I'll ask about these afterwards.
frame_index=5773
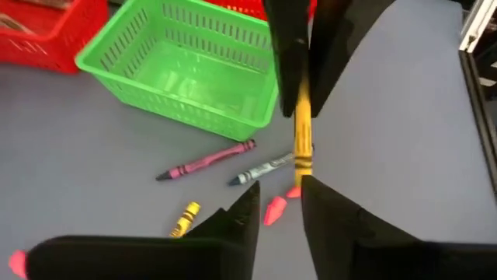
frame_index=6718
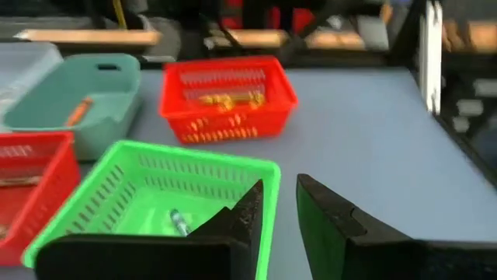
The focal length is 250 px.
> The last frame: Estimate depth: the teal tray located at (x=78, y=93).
Roughly 36.1 centimetres from the viewpoint.
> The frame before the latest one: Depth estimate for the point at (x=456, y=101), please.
That's 31.0 centimetres.
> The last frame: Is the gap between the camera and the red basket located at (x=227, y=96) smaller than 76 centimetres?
yep
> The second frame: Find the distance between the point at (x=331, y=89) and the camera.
Close to 40.5 centimetres.
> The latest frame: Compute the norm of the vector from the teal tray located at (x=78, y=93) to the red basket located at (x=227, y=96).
21.5 centimetres or so.
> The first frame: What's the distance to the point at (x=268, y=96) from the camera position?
I'd estimate 21.4 centimetres.
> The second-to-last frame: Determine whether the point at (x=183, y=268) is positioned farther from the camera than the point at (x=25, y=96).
nope
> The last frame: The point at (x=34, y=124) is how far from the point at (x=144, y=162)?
Roughly 16.2 centimetres in a straight line.
